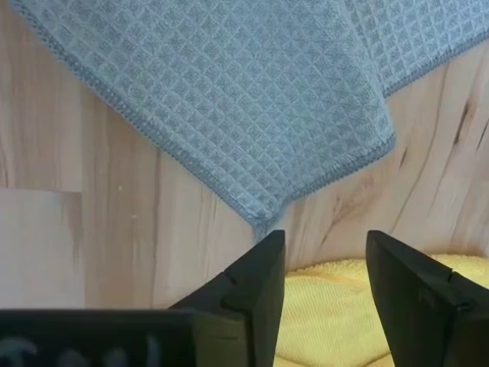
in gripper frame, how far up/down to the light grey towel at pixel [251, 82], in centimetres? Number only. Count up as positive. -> 4.6
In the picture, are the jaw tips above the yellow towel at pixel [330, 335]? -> yes
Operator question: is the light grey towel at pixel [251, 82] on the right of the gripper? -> no
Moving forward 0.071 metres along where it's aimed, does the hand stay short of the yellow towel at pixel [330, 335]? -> yes
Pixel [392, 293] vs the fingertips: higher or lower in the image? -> lower
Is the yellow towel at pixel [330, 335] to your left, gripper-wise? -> no
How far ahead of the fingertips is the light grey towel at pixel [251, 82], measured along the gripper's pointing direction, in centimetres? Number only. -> 7.1
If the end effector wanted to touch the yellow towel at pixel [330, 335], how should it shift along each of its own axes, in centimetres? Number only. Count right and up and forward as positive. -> 1.6, -13.7, 9.6
